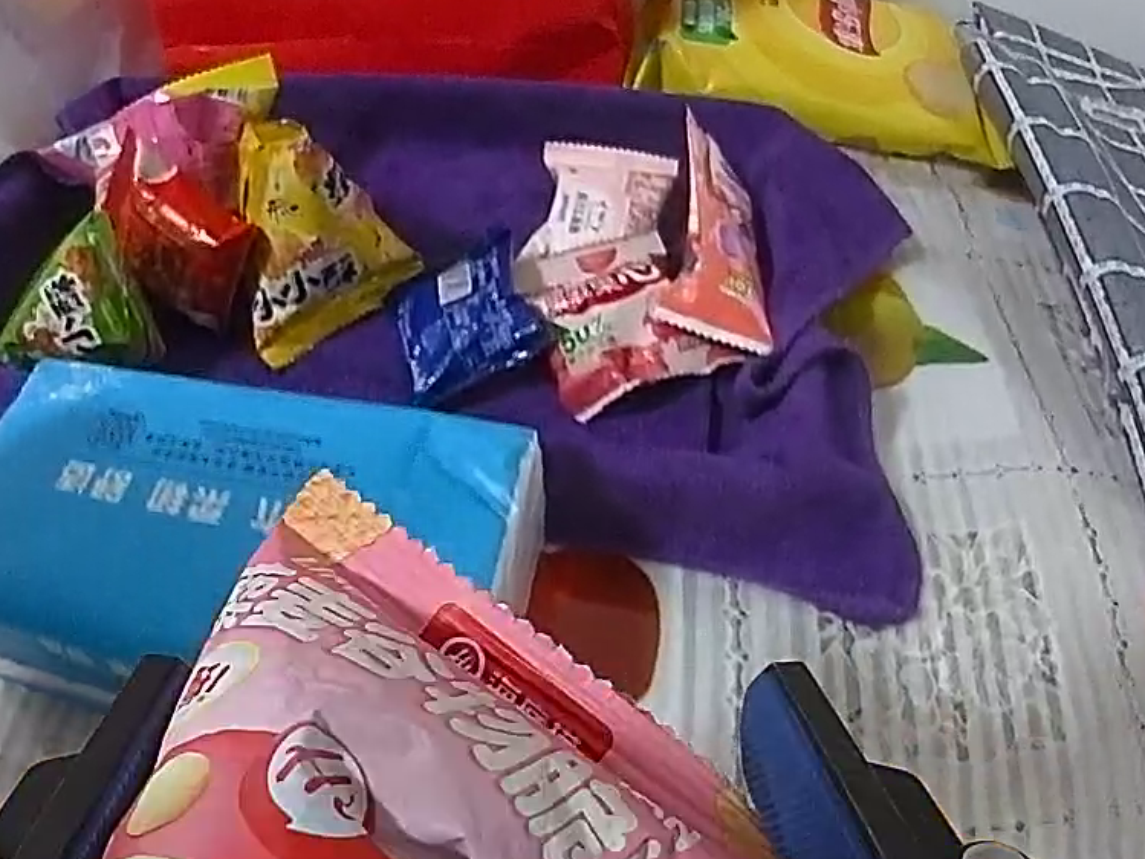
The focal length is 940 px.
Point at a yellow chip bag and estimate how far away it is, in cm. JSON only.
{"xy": [824, 64], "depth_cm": 39.1}
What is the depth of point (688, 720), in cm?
23.6
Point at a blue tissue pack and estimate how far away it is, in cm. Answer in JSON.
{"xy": [228, 508], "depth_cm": 21.6}
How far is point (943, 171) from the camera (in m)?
0.397
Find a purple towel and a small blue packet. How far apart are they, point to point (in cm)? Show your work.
Purple towel: at (396, 370), depth: about 32.1 cm
Small blue packet: at (473, 317), depth: about 30.4 cm
Difference in the image plane: about 3.1 cm
Depth difference = 32.1 - 30.4 = 1.7 cm
Total distance = sqrt(difference in the image plane^2 + depth difference^2) = sqrt(3.1^2 + 1.7^2) = 3.5 cm
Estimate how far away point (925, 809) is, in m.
0.081
